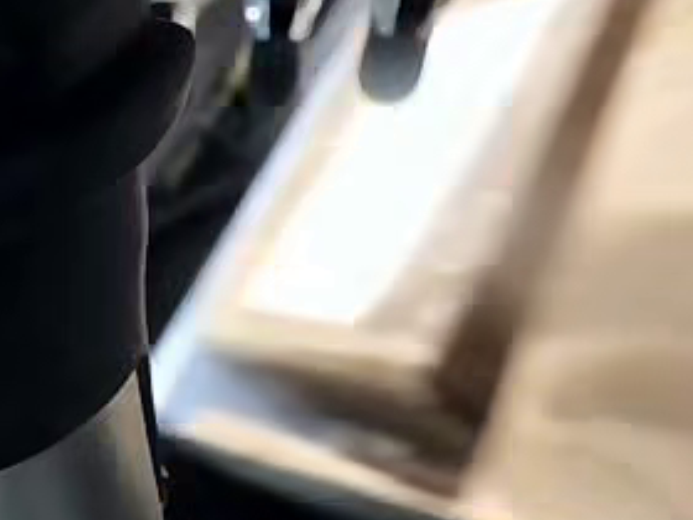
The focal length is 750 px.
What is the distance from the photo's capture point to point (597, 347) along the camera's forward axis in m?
0.153

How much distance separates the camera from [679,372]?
14.1cm

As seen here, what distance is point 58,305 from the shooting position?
68mm

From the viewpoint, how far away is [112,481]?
84 mm

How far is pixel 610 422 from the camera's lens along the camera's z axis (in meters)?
0.146

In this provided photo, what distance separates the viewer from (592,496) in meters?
0.143

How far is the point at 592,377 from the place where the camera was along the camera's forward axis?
0.497ft
